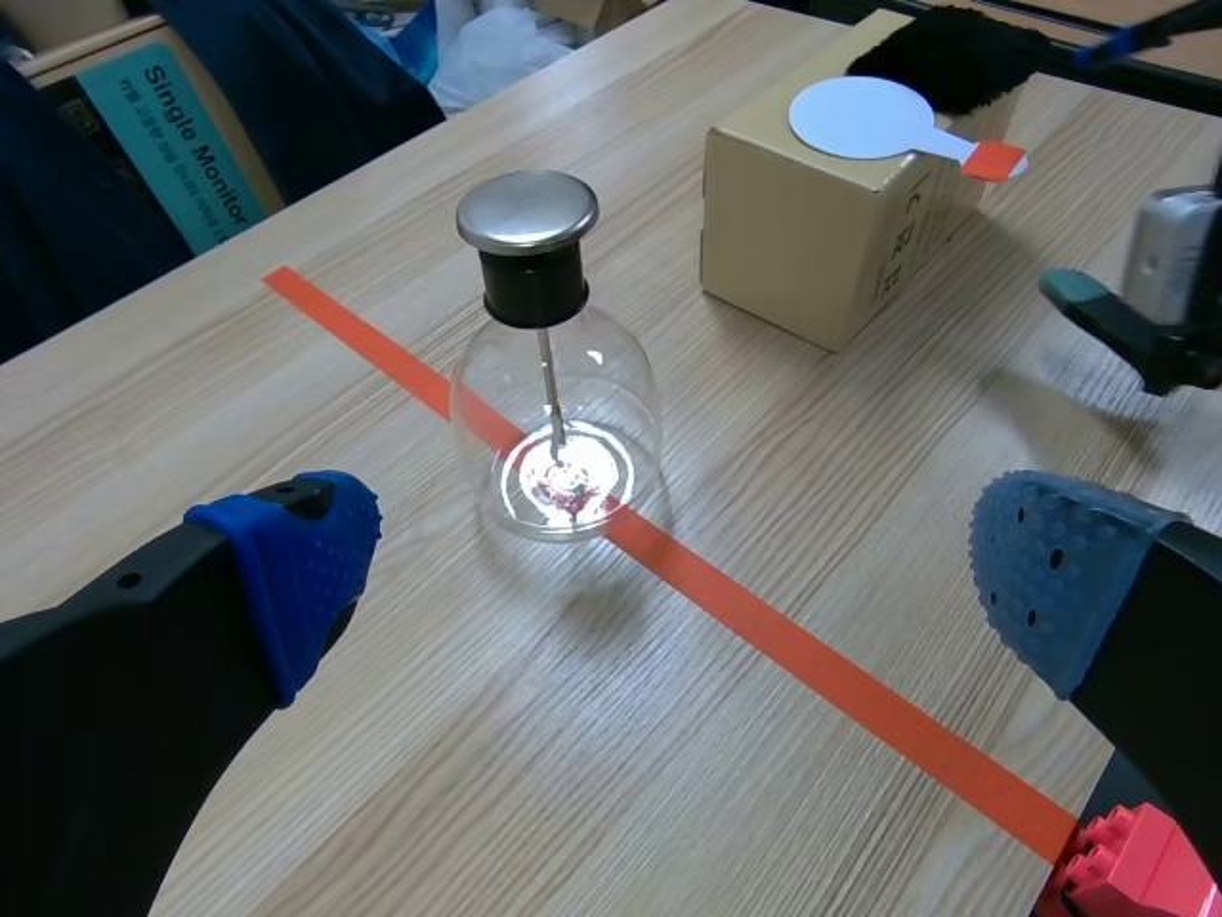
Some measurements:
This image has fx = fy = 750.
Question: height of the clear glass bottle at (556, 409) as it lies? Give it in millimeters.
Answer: 155 mm

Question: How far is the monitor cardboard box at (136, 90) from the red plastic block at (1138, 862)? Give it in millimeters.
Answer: 695 mm

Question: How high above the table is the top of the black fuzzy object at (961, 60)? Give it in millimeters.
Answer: 113 mm

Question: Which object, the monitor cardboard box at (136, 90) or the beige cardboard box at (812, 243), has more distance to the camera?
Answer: the monitor cardboard box

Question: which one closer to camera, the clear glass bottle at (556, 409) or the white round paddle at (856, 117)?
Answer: the clear glass bottle

